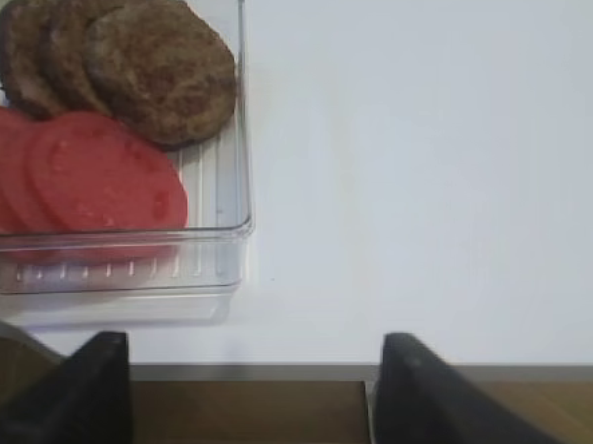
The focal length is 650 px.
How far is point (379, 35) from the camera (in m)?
0.441
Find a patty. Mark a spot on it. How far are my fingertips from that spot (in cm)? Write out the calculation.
Where the fingertips would meet: pixel (254, 379), depth ≈ 12.2 cm
Patty: pixel (162, 68), depth ≈ 35.8 cm
Ahead = object depth - fingertip depth = 35.8 - 12.2 = 23.6 cm
Right of the fingertips ≈ -5.1 cm
Down from the fingertips ≈ -12.2 cm
Total distance = sqrt(ahead^2 + right^2 + down^2) = sqrt(23.6^2 + (-5.1)^2 + (-12.2)^2) = 27.1 cm
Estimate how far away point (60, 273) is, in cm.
30.6
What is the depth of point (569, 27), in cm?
44.5
